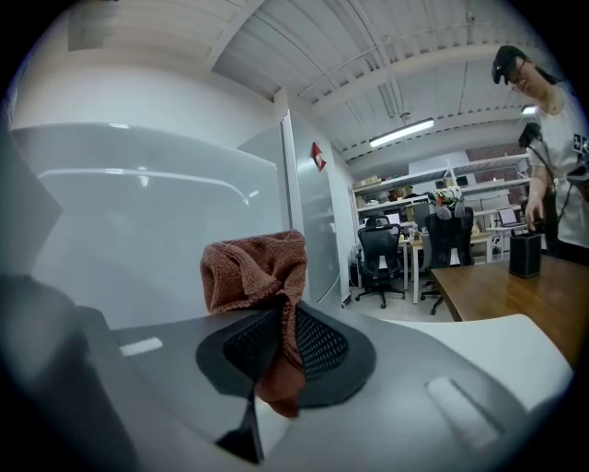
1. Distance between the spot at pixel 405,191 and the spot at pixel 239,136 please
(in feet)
9.9 feet
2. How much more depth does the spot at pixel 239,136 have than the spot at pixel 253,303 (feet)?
3.3 feet
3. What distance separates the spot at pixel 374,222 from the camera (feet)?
5.6 feet
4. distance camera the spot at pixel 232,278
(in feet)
0.3 feet
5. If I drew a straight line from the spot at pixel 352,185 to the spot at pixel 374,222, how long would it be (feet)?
4.9 feet
